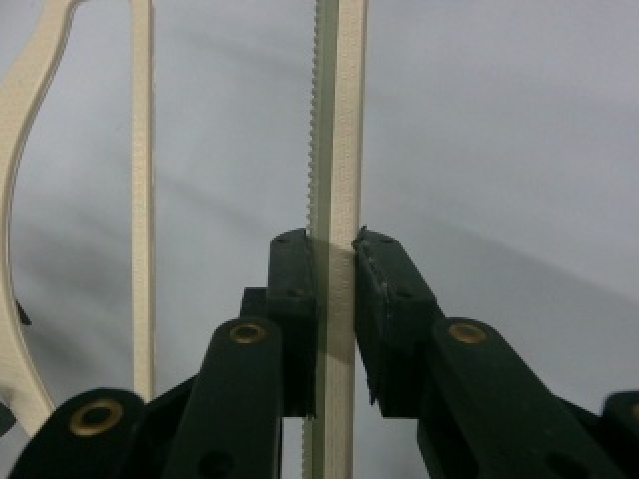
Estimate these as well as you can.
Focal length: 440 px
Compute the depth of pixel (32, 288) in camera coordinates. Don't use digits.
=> Twenty centimetres.
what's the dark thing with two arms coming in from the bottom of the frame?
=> a black robot gripper
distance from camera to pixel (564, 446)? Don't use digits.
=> Five centimetres.
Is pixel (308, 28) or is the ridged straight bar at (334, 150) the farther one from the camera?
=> Pixel (308, 28).
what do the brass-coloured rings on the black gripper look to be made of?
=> They look like metal, probably brass.
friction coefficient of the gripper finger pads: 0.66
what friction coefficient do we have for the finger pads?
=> The finger pads' friction coefficient is 0.66.
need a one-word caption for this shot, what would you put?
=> Grasping
